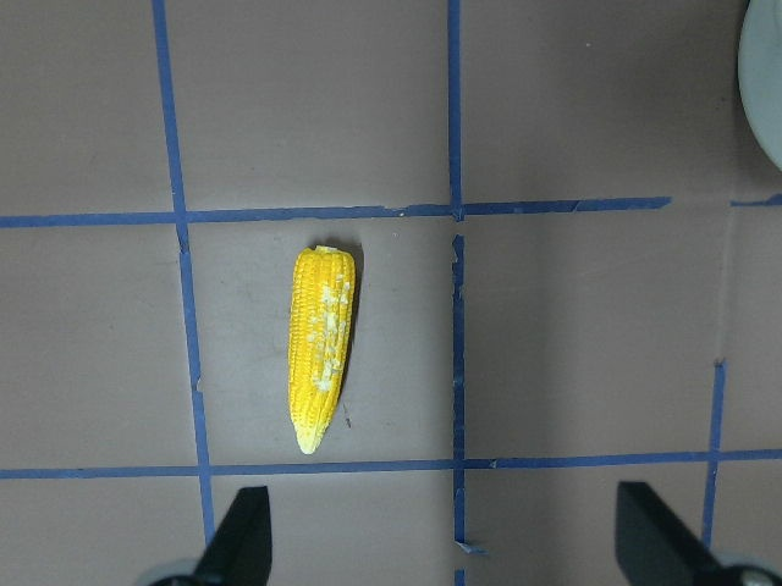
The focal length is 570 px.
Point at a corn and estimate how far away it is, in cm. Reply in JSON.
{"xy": [324, 274], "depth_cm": 45.9}
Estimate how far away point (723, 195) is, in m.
0.49
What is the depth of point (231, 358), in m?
0.52
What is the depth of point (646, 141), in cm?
48.1
